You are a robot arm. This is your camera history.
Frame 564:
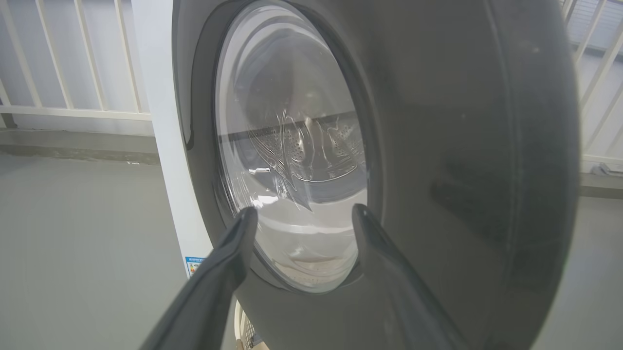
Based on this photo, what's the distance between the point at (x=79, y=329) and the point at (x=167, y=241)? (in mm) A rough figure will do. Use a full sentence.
distance from the point at (x=79, y=329) to the point at (x=167, y=241) is roughly 288 mm
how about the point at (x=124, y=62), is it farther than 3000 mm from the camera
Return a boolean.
False
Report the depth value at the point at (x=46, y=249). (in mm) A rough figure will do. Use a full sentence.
The z-distance from the camera to the point at (x=46, y=249) is 659 mm.
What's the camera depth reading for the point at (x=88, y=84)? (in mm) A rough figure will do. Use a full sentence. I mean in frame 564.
Along the camera's viewing axis, the point at (x=88, y=84) is 1063 mm out.
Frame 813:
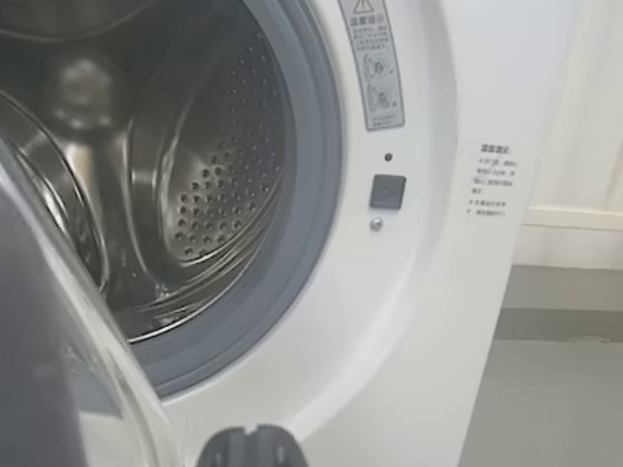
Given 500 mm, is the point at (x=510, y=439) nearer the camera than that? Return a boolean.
False
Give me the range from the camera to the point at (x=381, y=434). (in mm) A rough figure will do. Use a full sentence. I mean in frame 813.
Looking through the camera, the point at (x=381, y=434) is about 524 mm away.
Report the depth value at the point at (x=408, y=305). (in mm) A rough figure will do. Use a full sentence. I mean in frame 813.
The z-distance from the camera to the point at (x=408, y=305) is 498 mm.
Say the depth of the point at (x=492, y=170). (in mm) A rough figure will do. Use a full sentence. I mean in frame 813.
The point at (x=492, y=170) lies at roughly 475 mm from the camera.
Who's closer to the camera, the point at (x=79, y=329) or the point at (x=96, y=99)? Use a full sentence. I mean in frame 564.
In the depth comparison of the point at (x=79, y=329) and the point at (x=96, y=99), the closer one is the point at (x=79, y=329).
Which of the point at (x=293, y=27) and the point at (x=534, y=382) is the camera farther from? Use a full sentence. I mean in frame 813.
Of the point at (x=293, y=27) and the point at (x=534, y=382), the camera is farther from the point at (x=534, y=382).
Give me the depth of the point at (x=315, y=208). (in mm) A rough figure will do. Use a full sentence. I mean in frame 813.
The distance between the lens and the point at (x=315, y=208) is 473 mm.
